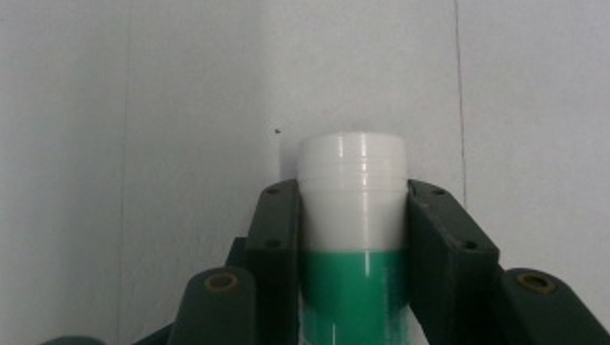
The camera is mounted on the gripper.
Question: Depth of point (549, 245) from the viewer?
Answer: Roughly 4.5 in

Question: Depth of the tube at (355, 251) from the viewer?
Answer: Roughly 3.2 in

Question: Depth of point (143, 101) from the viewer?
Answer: Roughly 4.4 in

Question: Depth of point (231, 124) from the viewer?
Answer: Roughly 4.5 in

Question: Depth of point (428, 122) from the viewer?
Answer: Roughly 4.6 in

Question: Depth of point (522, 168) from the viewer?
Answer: Roughly 4.6 in

